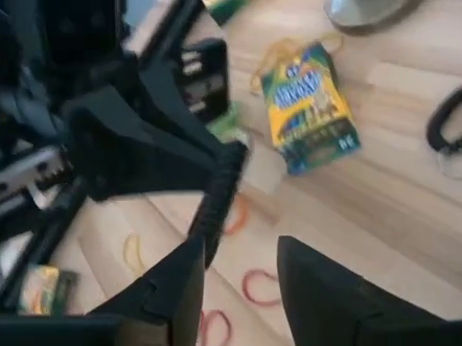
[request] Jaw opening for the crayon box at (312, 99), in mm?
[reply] Approx. 72 millimetres
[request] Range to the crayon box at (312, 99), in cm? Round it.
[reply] Approx. 32 centimetres
